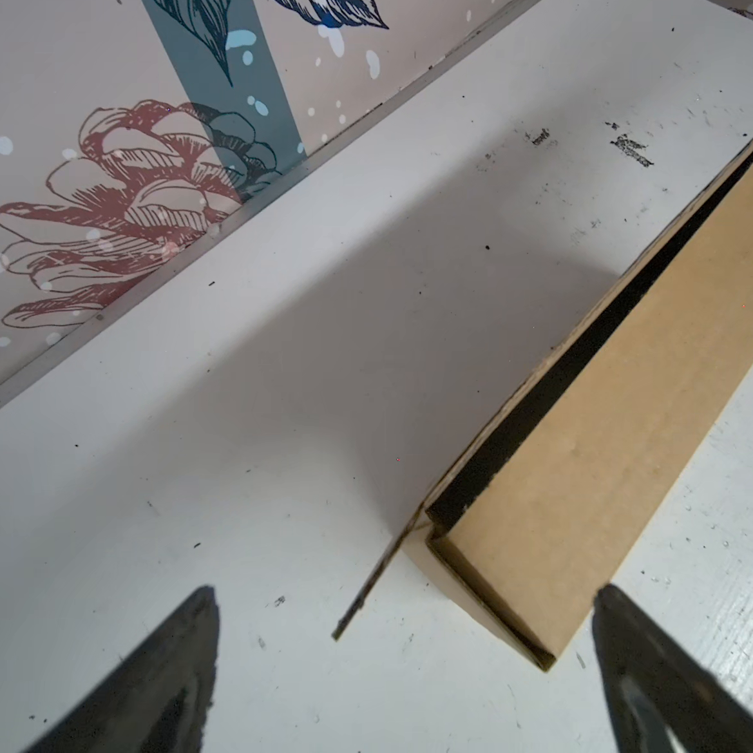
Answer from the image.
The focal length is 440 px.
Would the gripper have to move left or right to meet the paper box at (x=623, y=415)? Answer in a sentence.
To grasp the paper box, the jaws have to slide right.
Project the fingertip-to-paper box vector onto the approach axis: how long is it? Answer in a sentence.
Ignoring sideways offset, the paper box is ahead of the fingertips along the gripper's axis by 2.8 inches.
